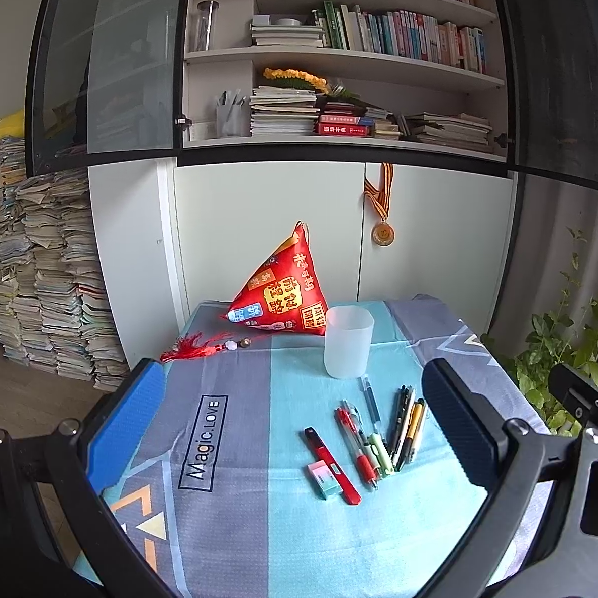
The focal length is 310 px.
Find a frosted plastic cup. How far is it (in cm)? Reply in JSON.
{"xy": [351, 356], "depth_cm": 43.6}
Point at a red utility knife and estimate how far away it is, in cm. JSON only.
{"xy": [351, 494], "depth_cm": 26.1}
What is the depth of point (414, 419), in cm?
35.8
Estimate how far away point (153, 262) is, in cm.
78.4
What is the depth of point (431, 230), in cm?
84.7
